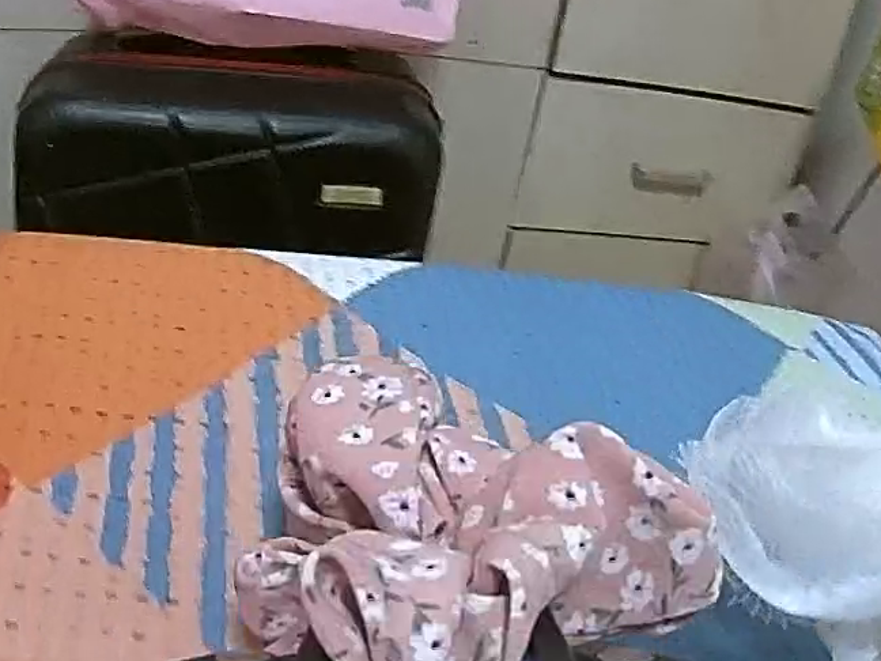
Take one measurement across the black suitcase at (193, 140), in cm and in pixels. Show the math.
Real size ≈ 34.7 cm
Edges: (15, 127), (441, 160)
Apparent size = √((441 − 15)² + (160 − 127)²) = 427 px
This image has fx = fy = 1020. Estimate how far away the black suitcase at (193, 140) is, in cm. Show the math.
Depth = focal length × real size / apparent size = 1020 × 34.7 / 427 = 82.9 cm
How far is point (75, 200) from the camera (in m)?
0.777
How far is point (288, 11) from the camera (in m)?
0.780
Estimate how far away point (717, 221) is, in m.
1.189
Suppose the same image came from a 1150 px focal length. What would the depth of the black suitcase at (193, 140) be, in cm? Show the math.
Depth = focal length × real size / apparent size = 1150 × 34.7 / 427 = 93.5 cm
